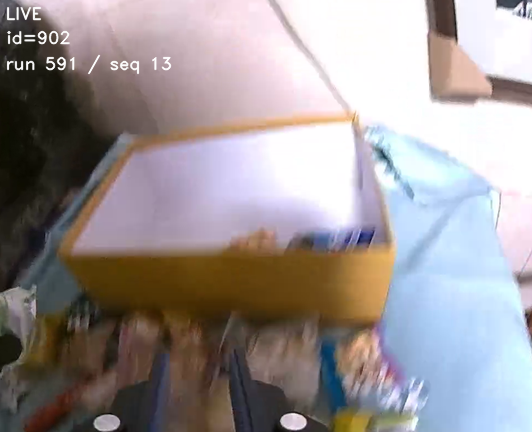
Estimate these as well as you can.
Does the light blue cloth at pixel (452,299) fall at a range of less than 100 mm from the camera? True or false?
False.
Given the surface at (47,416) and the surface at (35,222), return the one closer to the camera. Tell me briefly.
Going with the surface at (47,416).
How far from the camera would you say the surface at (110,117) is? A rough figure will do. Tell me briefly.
Approximately 562 mm.
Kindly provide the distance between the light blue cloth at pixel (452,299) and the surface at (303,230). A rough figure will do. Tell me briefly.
Estimated: 204 mm.
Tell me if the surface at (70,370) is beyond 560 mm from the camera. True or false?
False.
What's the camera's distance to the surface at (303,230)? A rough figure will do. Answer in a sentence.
Its depth is about 434 mm.
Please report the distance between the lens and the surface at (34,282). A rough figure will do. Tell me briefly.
437 mm, roughly.
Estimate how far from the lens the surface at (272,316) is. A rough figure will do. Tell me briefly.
Approximately 315 mm.
